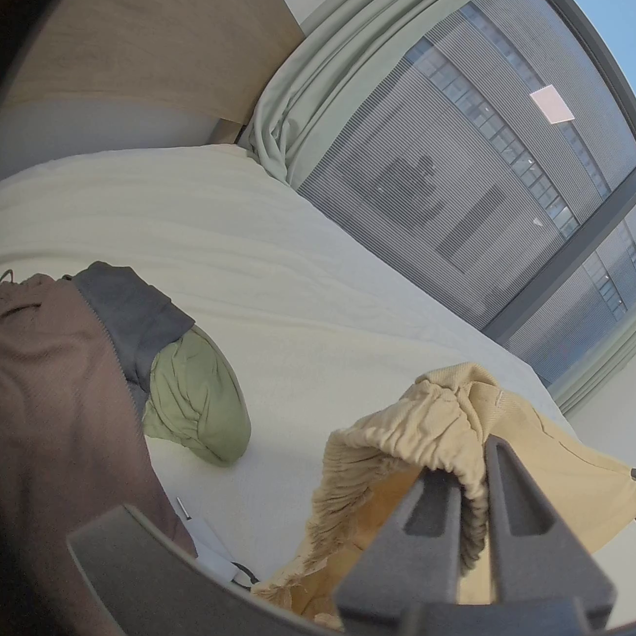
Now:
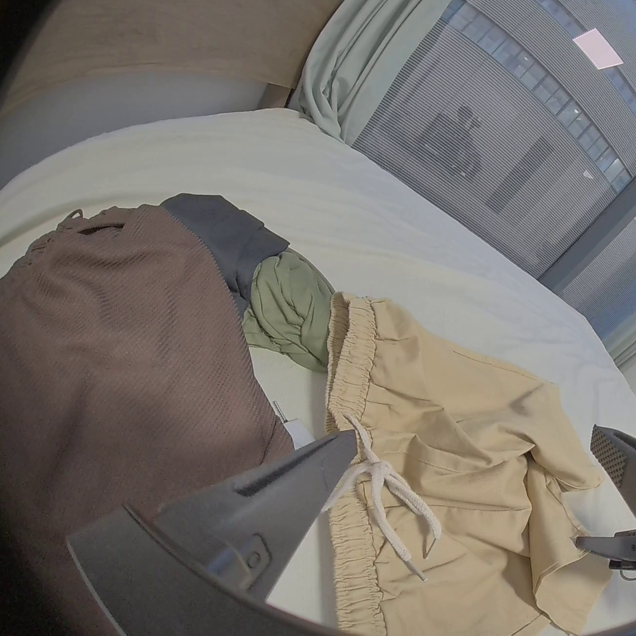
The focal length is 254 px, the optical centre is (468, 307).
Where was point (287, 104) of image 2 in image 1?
[237, 140]
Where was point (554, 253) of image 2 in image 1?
[503, 299]
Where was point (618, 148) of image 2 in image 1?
[567, 197]
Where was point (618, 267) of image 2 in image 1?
[566, 312]
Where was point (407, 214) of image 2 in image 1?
[343, 267]
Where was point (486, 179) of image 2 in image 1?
[435, 228]
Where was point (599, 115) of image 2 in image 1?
[549, 166]
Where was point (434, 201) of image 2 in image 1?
[381, 248]
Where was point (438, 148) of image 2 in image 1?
[388, 194]
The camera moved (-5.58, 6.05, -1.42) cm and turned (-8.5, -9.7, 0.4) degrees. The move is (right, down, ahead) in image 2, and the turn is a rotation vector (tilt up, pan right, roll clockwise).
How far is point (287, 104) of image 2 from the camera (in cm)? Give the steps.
Same point in image 1: (237, 140)
Lens distortion: too large to triangulate
Depth by eye ≈ 66.0 cm
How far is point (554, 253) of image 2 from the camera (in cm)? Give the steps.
Same point in image 1: (503, 299)
Lens distortion: small
With the camera's turn undone = (503, 299) rotated by (8.5, 9.7, -0.4) degrees = (549, 259)
Shift in y = 259 − 253 = 6 px, too small to triangulate
Depth by eye ≈ 148.6 cm
